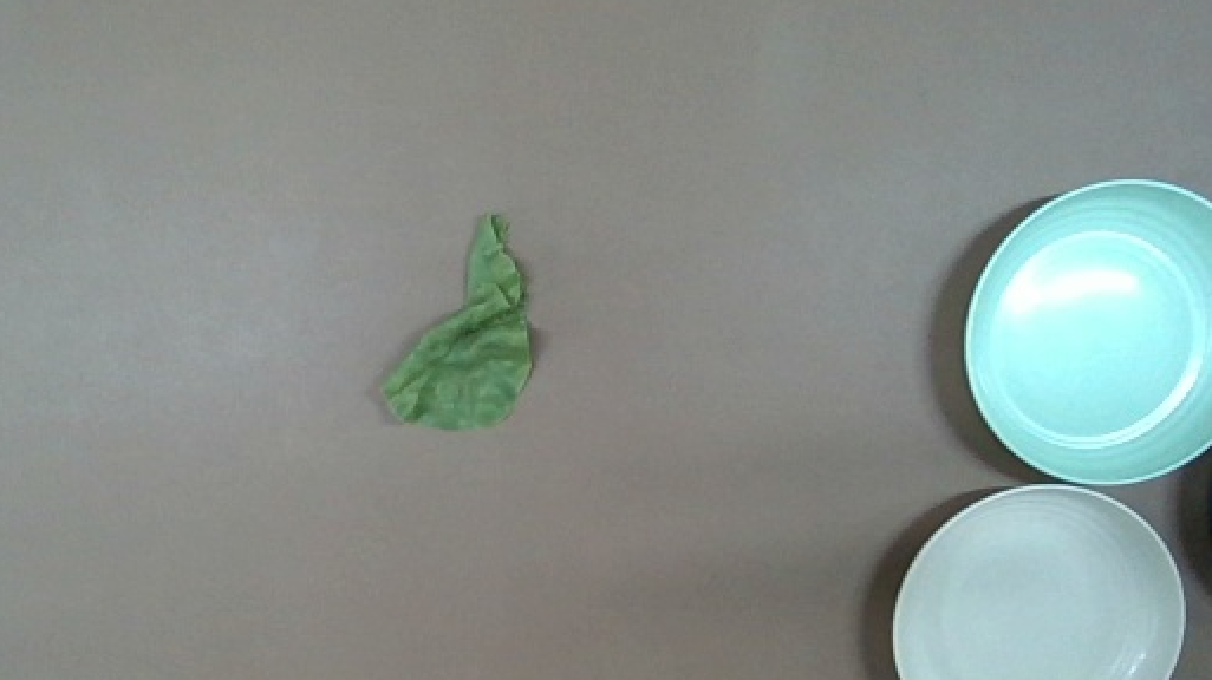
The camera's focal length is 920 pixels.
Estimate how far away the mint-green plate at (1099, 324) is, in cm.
60.7
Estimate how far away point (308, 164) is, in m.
0.61
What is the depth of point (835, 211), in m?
0.61
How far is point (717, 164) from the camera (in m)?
0.61
